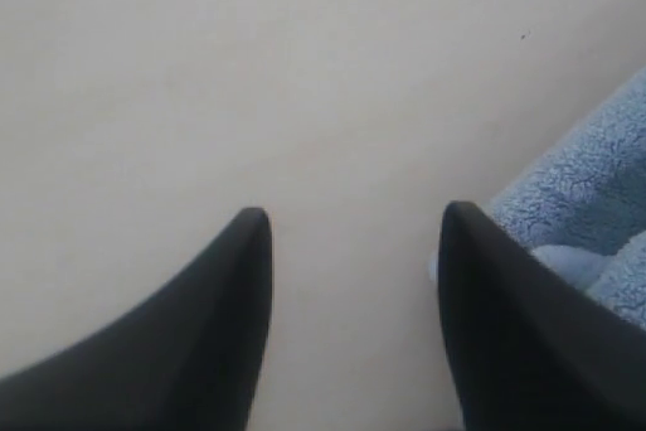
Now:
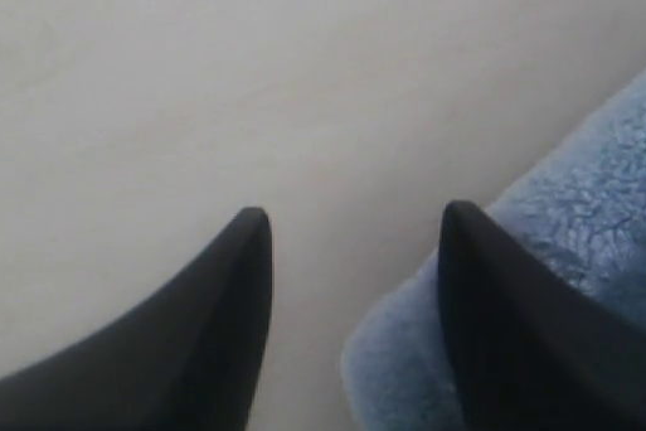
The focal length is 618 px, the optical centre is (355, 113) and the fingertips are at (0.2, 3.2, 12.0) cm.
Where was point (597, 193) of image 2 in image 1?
[577, 160]
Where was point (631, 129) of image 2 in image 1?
[595, 127]
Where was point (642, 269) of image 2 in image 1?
[603, 207]
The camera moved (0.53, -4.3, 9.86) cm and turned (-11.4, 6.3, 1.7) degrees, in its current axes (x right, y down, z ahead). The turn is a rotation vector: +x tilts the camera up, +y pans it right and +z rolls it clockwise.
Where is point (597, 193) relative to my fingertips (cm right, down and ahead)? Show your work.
Match in image 1: (577, 160)
Lens distortion: small
Without the rotation = (577, 160) rotated by (11.4, -6.3, -1.7) degrees = (503, 31)
Disparity in y = 31 - 193 = -162 px
Pixels from centre = 31 - 113 = -82 px
Depth = (focal length * move down - pixels from centre * move ahead) / disparity = (618 * (-4.3) - (-82) * 9.86) / (-162) = (-2657.4 - (-808.52)) / (-162) = -1848.88 / (-162) = 11.4 cm
Right of the camera = (x - centre x) * depth / focal length = (597 - 355) * 11.4 / 618 = 4.5 cm
Down from the camera = (y - centre y) * depth / focal length = (193 - 113) * 11.4 / 618 = 1.5 cm
From the fingertips = (right, down, depth) - fingertips = (4.5, 1.5, 11.4) - (0.2, 3.2, 12.0) = (4.3, -1.7, -0.6) cm
If I closed now, would that point be between the fingertips? no
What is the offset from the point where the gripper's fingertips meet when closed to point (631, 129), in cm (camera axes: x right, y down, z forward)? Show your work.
Match in image 1: (595, 127)
Lens distortion: small
Without the rotation = (595, 127) rotated by (11.4, -6.3, -1.7) degrees = (521, -2)
Disparity in y = -2 - 129 = -131 px
Pixels from centre = -2 - 113 = -115 px
Depth = (focal length * move down - pixels from centre * move ahead) / disparity = (618 * (-4.3) - (-115) * 9.86) / (-131) = (-2657.4 - (-1133.9)) / (-131) = -1523.5 / (-131) = 11.6 cm
Right of the camera = (x - centre x) * depth / focal length = (631 - 355) * 11.6 / 618 = 5.2 cm
Down from the camera = (y - centre y) * depth / focal length = (129 - 113) * 11.6 / 618 = 0.3 cm
From the fingertips = (right, down, depth) - fingertips = (5.2, 0.3, 11.6) - (0.2, 3.2, 12.0) = (5.0, -2.9, -0.4) cm
If I closed now, would that point be between the fingertips? no
